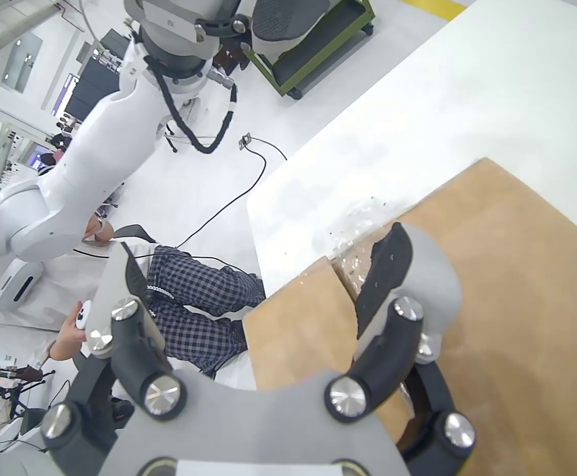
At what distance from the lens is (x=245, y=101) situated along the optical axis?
2020 millimetres

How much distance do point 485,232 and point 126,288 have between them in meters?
0.184

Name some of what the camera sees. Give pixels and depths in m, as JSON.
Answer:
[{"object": "green cart", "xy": [315, 58], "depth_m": 1.336}, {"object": "box", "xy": [509, 273], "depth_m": 0.134}]

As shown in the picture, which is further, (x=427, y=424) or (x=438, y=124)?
(x=438, y=124)

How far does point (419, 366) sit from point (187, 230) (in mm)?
1936

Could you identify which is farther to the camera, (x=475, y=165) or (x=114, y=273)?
(x=475, y=165)

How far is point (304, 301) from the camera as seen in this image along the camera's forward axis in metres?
0.205

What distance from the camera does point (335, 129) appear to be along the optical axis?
0.459 meters

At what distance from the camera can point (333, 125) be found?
1.525 ft

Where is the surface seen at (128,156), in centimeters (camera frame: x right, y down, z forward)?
(-20.5, -10.3, 28.4)

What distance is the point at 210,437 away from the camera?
0.050m

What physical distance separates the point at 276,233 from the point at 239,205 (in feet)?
3.758

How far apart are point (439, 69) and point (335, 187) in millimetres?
234

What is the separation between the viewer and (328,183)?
432 millimetres

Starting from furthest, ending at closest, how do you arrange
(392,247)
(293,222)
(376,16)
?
(376,16)
(293,222)
(392,247)

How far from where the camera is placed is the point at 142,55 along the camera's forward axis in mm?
181

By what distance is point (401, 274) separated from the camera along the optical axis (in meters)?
0.084

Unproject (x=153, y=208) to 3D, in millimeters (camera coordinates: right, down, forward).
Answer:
(-1374, -288, 2320)
